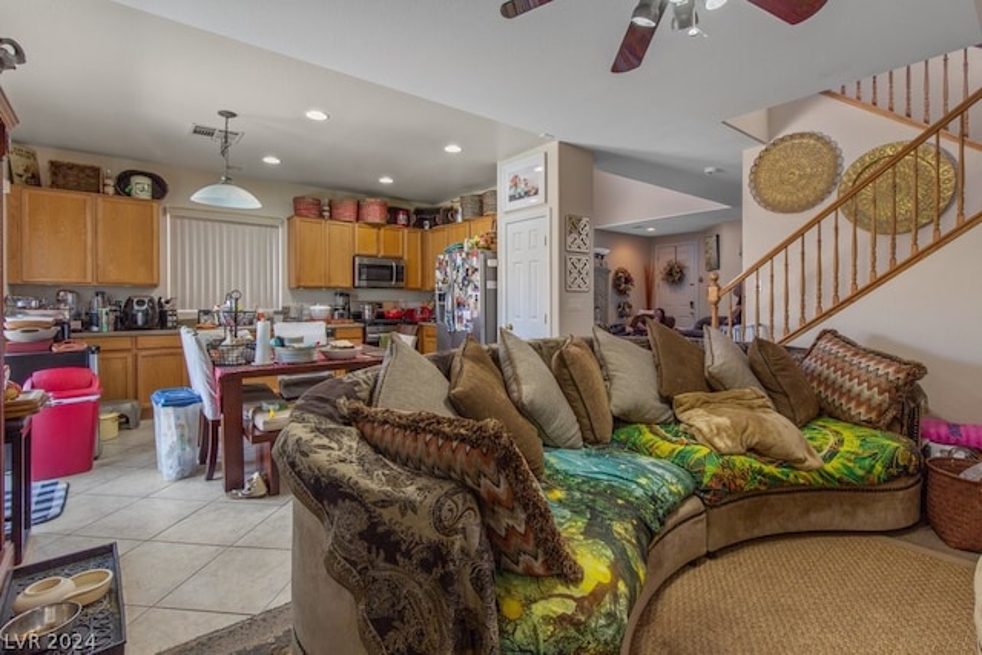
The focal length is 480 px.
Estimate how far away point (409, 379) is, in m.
1.69
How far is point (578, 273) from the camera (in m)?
4.54
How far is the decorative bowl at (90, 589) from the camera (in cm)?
140.4
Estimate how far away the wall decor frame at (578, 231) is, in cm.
448.8
